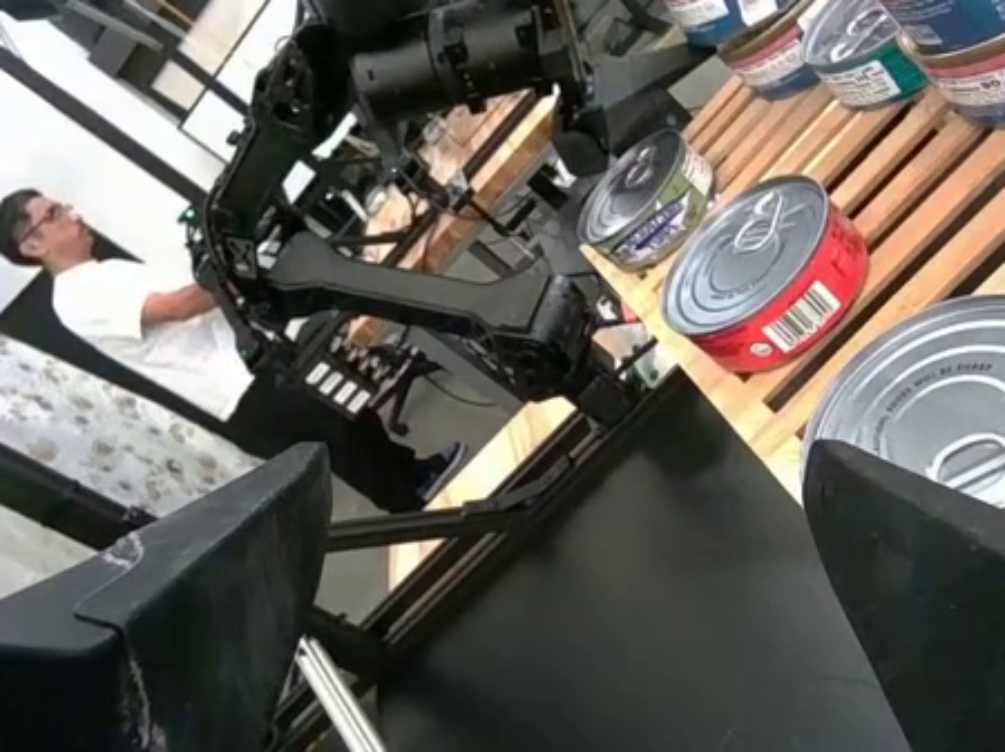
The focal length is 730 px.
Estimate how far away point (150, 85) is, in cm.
452.7
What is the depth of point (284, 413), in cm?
191.5
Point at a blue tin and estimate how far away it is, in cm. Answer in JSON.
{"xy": [959, 3], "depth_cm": 24.4}
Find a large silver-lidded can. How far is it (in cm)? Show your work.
Pixel: (646, 206)
Endpoints: (600, 251), (697, 153)
Span in the image = √((697 − 600)² + (251 − 153)²) = 138 px
Physical span ≈ 8.0 cm
Distance from the camera = focal length × physical span ÷ span in the image = 730 × 8.0 ÷ 138 = 42.3 cm
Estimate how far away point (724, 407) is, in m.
0.317
